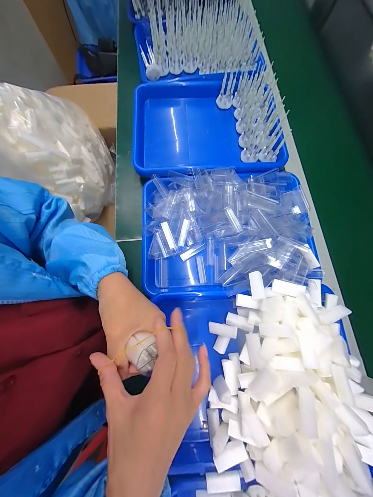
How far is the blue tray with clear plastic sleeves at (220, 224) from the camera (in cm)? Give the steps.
Endpoints: (142, 231), (311, 231)
Real size ≈ 32.8 cm
Apparent size = 311 - 142 = 169 px
Focal length ≈ 170 px
Depth = focal length · real size / apparent size = 170 · 32.8 / 169 = 33.0 cm
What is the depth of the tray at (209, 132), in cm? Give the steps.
Endpoints: (131, 155), (287, 148)
Real size ≈ 36.0 cm
Apparent size = √((287 - 131)² + (155 - 148)²) = 156 px
Depth = focal length · real size / apparent size = 170 · 36.0 / 156 = 39.2 cm
